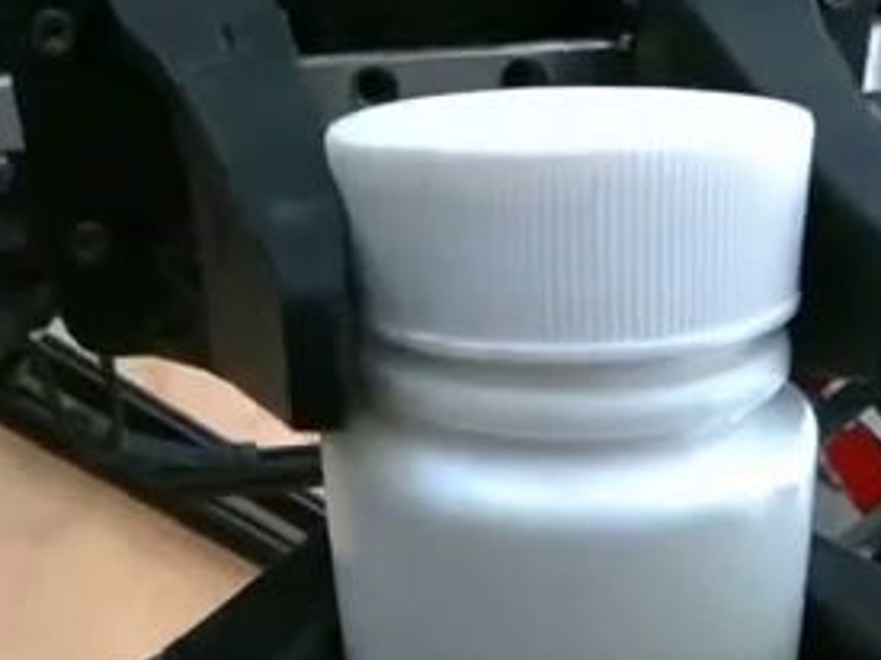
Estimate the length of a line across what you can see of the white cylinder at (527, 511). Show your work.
Physical size ~ 3.7 cm
Endpoints: (328, 511), (808, 511)
Size in the image = 808 - 328 = 480 px
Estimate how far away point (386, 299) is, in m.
0.075
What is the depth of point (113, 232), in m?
0.128
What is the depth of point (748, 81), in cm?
10.1
